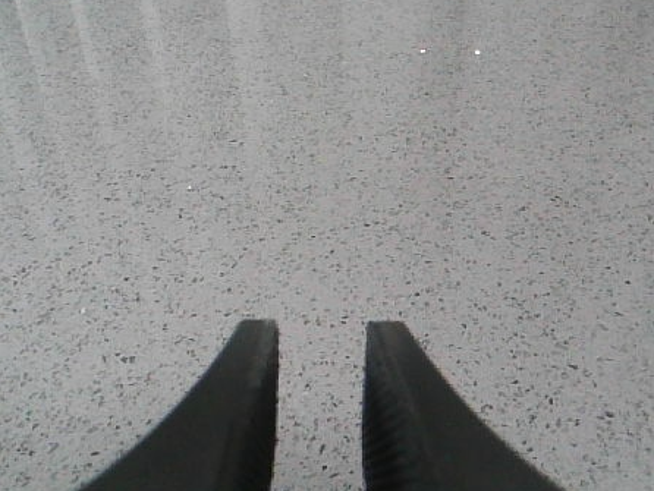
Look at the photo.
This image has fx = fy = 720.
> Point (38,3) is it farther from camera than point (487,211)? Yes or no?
Yes.
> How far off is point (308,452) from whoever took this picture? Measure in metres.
0.276
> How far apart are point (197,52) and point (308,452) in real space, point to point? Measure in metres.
0.312
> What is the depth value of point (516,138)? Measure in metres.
0.405
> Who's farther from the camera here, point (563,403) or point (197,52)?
point (197,52)
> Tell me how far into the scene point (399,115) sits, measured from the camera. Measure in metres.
0.426
